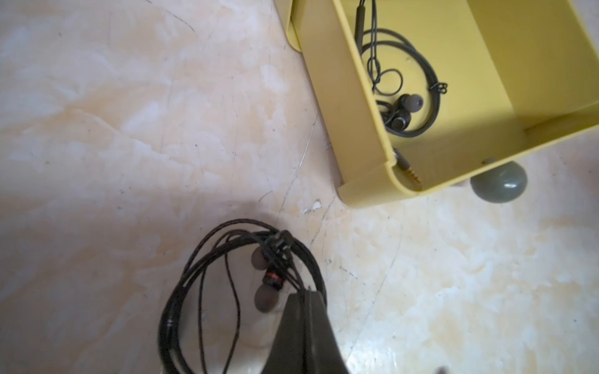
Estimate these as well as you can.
The black earphones at (272, 279) or the surface at (202, 165), which one's closer?
Answer: The black earphones at (272, 279).
Looking at this photo, what's the depth of the surface at (294, 206)?
Answer: 14.2 centimetres.
Relative to the camera, is the surface at (317, 312) farther off than the surface at (103, 192)? (Y/N)
Answer: N.
how far is it the surface at (103, 192) to the surface at (180, 122)
Answer: 5.7 centimetres.
Range to the surface at (180, 122)?
Answer: 13.7 centimetres.
Please give distance of the surface at (425, 198) from the black earphones at (272, 279).
Answer: 13.1 centimetres.
What distance separates the surface at (425, 198) from the camera?
Answer: 16.6 centimetres.
